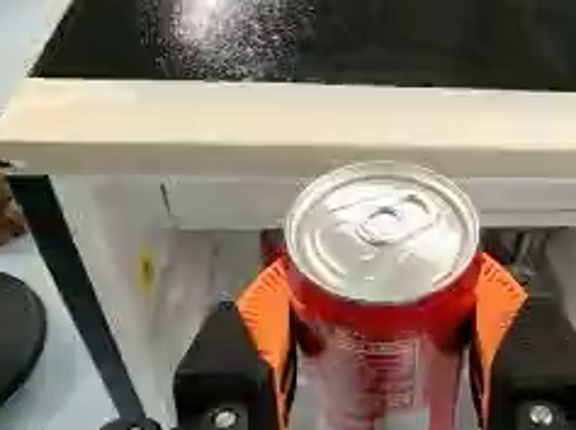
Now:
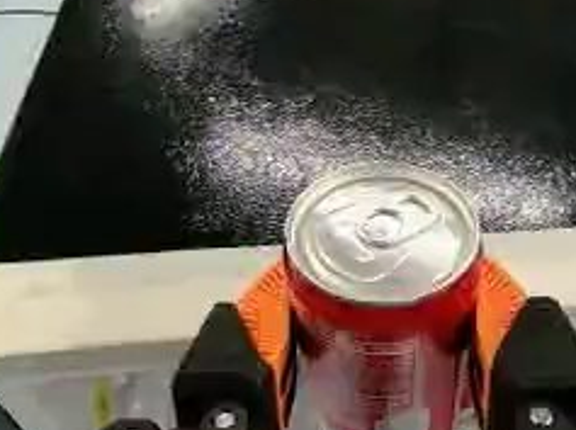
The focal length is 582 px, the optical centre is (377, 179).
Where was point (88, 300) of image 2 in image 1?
[150, 111]
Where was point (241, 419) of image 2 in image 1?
on the gripper
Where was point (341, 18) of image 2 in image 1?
out of view
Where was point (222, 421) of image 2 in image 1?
on the gripper
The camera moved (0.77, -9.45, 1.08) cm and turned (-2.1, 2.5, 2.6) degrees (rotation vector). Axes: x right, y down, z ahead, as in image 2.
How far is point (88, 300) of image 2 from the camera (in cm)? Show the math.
In image 1: (150, 111)
Lens distortion: small
With the camera's turn undone = (150, 111) rotated by (2.1, -2.5, -2.6) degrees = (116, 99)
Parallax in y = 99 − 300 = -201 px
Pixels from centre = 99 − 179 = -80 px
Depth = (focal length × move down − pixels from centre × move ahead) ÷ parallax = (582 × (-9.45) − (-80) × 1.08) ÷ (-201) = (-5499.9 − (-86.4)) ÷ (-201) = -5413.5 ÷ (-201) = 26.9 cm
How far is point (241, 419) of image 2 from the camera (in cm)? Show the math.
In image 1: it moves with the camera, so can't triangulate
Depth ≈ 12.5 cm
